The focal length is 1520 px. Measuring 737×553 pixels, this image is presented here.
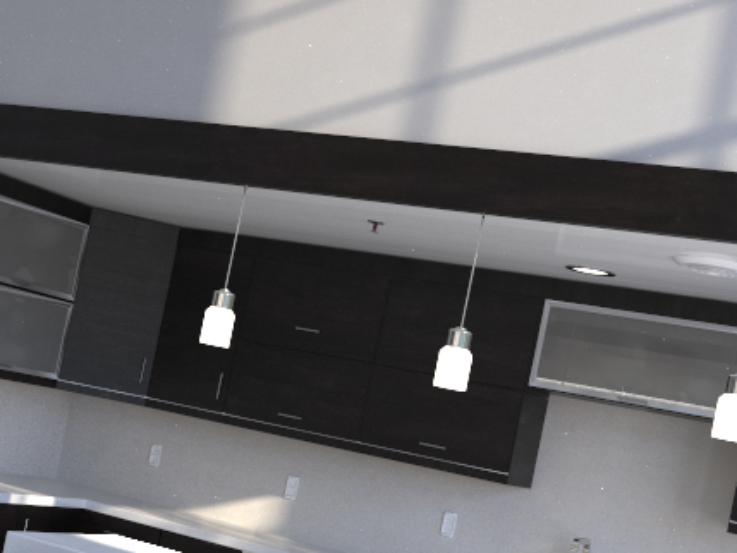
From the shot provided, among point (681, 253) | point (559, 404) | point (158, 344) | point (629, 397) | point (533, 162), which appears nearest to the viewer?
point (533, 162)

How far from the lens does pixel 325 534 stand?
23.9 feet

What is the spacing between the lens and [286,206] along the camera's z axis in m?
6.07

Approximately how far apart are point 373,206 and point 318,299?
159 cm

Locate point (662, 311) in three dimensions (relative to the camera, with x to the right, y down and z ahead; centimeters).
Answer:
(120, 15, 649)

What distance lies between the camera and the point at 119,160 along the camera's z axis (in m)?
5.28

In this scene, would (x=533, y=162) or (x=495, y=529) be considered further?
(x=495, y=529)

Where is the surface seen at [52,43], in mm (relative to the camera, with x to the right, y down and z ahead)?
(-1153, -853, 5520)

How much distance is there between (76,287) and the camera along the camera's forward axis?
288 inches

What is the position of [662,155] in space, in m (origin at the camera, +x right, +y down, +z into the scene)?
(0.83, -0.34, 4.53)

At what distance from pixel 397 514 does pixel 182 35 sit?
111 inches

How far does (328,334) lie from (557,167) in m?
2.64

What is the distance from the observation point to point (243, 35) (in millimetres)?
5185

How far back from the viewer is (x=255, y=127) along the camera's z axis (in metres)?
5.07

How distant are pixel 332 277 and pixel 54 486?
1749 mm

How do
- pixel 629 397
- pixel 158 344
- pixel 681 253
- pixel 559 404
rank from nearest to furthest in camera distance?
1. pixel 681 253
2. pixel 629 397
3. pixel 559 404
4. pixel 158 344

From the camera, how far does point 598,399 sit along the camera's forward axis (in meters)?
6.54

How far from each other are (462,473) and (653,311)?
1.06 metres

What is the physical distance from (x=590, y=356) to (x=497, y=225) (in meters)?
1.27

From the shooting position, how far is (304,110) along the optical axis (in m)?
5.04

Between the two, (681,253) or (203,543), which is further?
(203,543)

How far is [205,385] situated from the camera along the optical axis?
731cm

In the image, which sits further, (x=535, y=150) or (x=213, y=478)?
(x=213, y=478)
